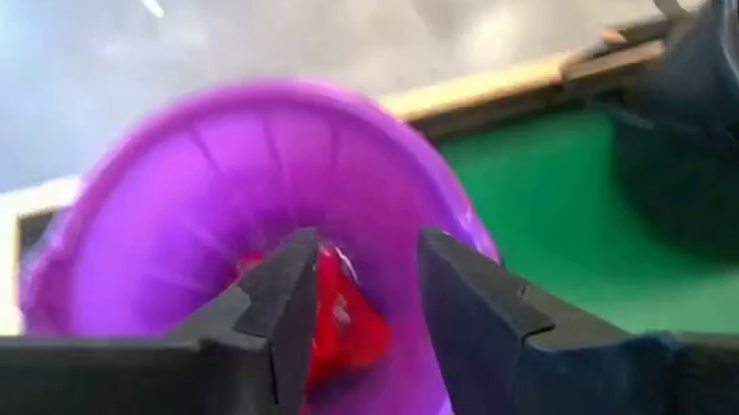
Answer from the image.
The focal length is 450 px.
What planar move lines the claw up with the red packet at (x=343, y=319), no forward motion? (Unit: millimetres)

4 left; 103 down

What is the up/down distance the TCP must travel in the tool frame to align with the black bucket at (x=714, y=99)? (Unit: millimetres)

18 up

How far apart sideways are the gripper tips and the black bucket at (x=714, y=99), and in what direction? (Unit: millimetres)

164 right

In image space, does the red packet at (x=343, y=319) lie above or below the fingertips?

below

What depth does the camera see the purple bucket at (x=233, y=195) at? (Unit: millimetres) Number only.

246

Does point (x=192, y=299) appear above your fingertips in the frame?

no

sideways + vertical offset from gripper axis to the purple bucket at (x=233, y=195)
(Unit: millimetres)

65 left; 41 down

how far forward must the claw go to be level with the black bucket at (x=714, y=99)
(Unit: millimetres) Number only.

104

